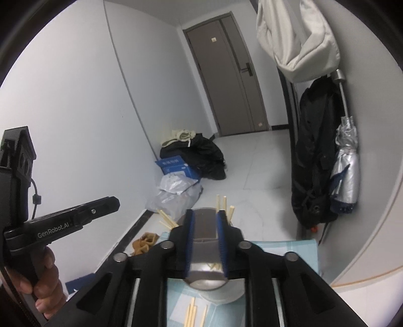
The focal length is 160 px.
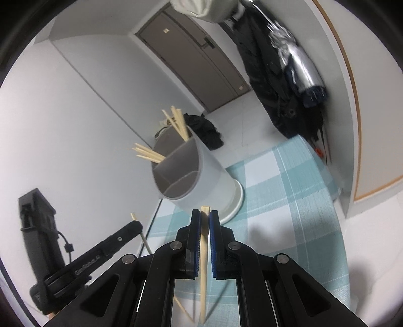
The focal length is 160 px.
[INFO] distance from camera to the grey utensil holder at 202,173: 8.7 inches.
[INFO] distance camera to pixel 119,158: 44.3 inches.
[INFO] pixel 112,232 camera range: 35.2 inches.
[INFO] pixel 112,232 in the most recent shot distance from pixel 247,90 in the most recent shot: 98.9 inches.
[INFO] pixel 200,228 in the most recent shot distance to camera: 3.9 inches.
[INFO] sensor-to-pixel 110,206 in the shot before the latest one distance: 5.9 inches.
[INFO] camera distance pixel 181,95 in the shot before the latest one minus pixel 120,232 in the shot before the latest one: 32.3 inches.
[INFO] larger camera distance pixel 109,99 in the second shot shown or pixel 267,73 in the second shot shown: Pixel 109,99 in the second shot shown.
